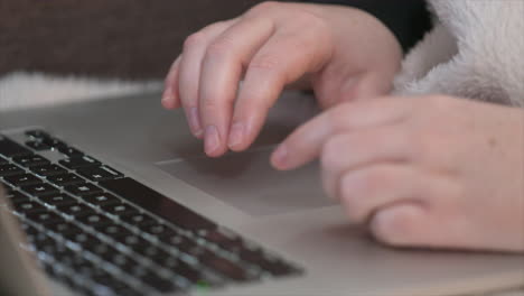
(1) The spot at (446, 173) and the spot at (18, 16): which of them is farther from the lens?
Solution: spot at (18, 16)
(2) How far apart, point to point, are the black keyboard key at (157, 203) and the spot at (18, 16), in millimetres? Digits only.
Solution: 399
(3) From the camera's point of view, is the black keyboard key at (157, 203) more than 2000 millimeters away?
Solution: Nope
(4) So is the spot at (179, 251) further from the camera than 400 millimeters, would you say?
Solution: Yep
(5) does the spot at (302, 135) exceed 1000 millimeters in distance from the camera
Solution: Nope
